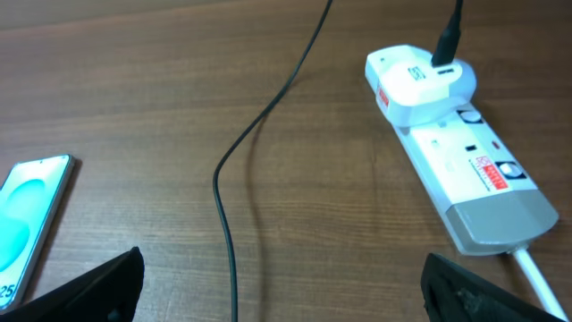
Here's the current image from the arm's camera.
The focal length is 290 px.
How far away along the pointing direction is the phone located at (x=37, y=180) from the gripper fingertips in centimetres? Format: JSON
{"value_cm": 17.0}
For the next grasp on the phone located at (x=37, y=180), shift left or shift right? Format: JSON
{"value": "left"}
